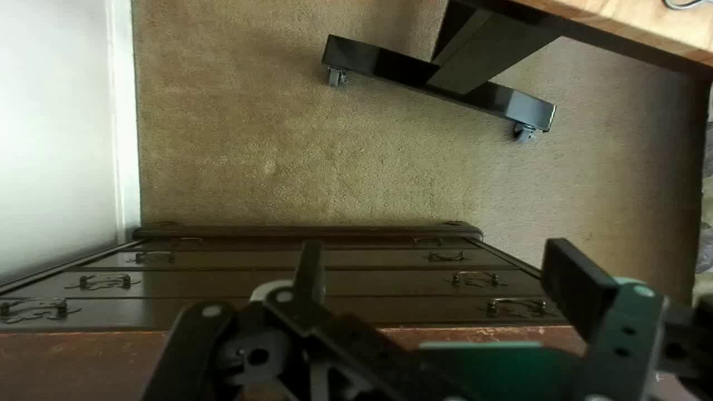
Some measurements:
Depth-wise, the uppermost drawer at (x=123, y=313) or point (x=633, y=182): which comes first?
The uppermost drawer at (x=123, y=313).
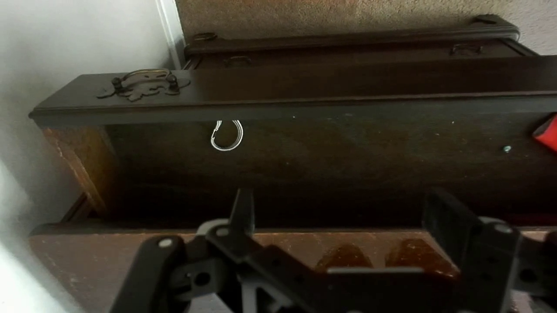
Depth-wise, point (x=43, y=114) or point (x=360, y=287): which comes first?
Point (x=360, y=287).
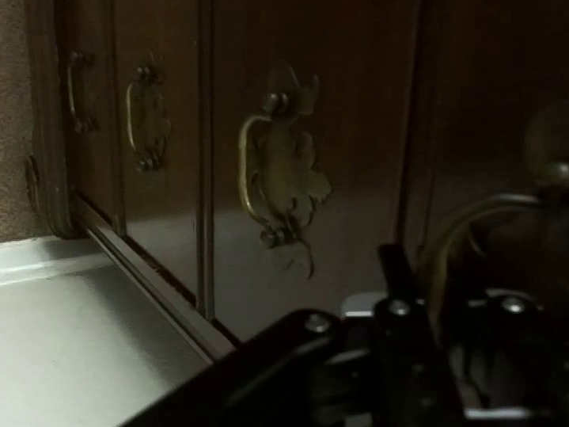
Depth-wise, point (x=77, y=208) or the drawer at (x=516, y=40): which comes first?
The drawer at (x=516, y=40).
